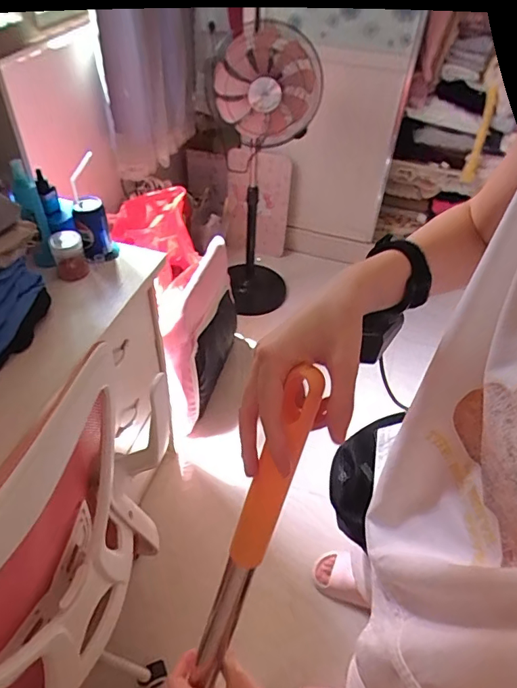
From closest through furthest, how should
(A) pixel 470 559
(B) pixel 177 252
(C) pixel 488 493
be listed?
1. (C) pixel 488 493
2. (A) pixel 470 559
3. (B) pixel 177 252

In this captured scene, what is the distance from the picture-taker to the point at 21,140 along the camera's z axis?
1.37 metres

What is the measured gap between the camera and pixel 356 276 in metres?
0.36

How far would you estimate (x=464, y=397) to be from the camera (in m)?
0.37

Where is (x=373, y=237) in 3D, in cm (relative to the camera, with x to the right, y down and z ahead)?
(52.4, -48.4, 218.9)

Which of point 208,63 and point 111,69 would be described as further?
point 208,63

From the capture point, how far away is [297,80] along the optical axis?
1.38 metres

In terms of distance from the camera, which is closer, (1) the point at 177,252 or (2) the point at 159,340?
(2) the point at 159,340

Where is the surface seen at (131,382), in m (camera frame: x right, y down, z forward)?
(-0.297, 0.089, 1.128)

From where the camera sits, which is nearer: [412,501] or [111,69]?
[412,501]

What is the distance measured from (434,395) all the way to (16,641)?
2.239 feet

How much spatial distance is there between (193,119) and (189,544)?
169.4 cm

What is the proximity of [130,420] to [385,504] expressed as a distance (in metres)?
0.82

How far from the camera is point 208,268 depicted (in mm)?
1472

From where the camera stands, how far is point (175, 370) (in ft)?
4.66

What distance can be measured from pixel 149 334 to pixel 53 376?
1.023 feet

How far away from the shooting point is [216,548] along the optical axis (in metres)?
1.56

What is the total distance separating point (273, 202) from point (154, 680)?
1701 mm

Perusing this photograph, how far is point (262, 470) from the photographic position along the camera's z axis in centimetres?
35.8

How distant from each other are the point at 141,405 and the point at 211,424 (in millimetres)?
497

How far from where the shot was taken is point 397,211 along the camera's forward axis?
84.19 inches

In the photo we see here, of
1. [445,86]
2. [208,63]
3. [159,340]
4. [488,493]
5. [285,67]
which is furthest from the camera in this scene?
[208,63]

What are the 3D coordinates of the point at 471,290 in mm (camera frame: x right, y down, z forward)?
(143, -36, 323)
